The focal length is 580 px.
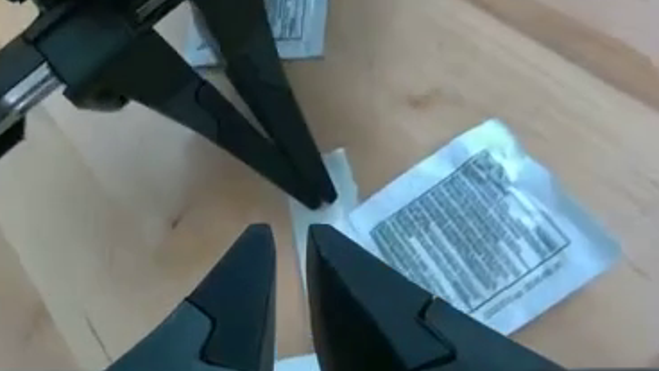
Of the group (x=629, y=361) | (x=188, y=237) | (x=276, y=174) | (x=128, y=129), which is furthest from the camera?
(x=128, y=129)

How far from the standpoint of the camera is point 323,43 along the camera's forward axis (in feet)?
0.653

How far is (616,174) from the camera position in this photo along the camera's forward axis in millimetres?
159

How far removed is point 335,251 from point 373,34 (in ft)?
0.382

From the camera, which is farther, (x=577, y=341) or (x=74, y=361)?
(x=74, y=361)

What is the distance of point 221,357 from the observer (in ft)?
0.200

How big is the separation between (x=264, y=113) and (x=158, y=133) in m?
0.066

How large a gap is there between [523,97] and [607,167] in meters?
0.029

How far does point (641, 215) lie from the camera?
154mm

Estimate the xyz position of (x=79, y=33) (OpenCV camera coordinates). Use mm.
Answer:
(-63, -39, 140)

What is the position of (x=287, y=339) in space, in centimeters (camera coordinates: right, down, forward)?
(-1.3, 4.5, 17.2)

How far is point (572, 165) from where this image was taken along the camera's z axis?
16.3 cm

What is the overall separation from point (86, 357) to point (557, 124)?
0.165 m

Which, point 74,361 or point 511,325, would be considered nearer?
point 511,325

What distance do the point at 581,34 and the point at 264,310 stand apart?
0.138 metres

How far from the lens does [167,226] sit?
198 millimetres

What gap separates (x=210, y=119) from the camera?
0.522ft

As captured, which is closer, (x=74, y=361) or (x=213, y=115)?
(x=213, y=115)

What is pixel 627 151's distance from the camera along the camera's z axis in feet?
0.523

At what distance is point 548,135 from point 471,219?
0.101 ft

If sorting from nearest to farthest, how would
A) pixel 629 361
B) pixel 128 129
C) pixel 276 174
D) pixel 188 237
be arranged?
pixel 629 361 → pixel 276 174 → pixel 188 237 → pixel 128 129

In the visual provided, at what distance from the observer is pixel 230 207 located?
0.631 ft

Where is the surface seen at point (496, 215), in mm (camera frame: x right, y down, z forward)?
(43, 8, 163)
